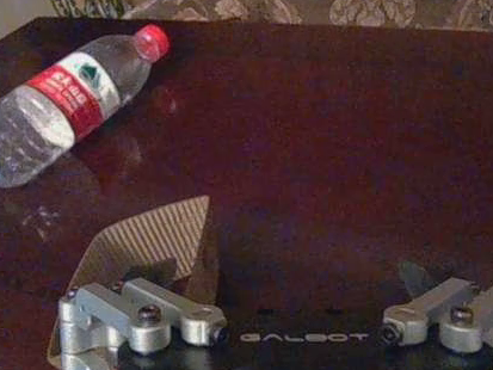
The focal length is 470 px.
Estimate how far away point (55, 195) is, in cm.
36.3
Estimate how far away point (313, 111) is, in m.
0.396
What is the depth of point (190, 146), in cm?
38.5
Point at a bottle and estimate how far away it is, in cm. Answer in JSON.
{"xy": [49, 113], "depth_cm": 36.9}
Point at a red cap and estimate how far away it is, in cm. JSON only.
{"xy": [149, 34], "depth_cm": 46.0}
